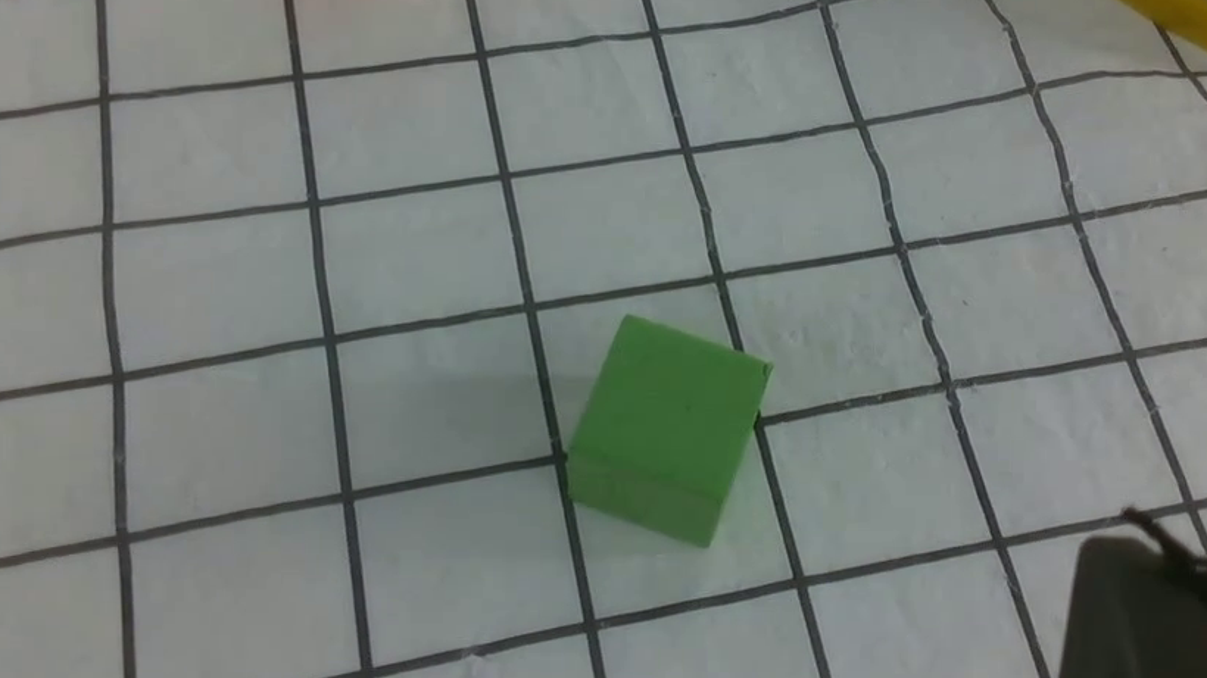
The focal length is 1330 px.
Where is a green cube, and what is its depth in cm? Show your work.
Location: (674, 403)
Endpoints: (631, 520), (698, 338)
Size in pixels = sqrt((698 - 631)**2 + (520 - 338)**2) = 194 px
Physical size ~ 4.4 cm
Distance = focal length * physical size / size in pixels = 1330 * 4.4 / 194 = 30.2 cm
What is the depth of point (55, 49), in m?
0.355
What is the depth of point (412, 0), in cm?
37.0
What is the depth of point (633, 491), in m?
0.286
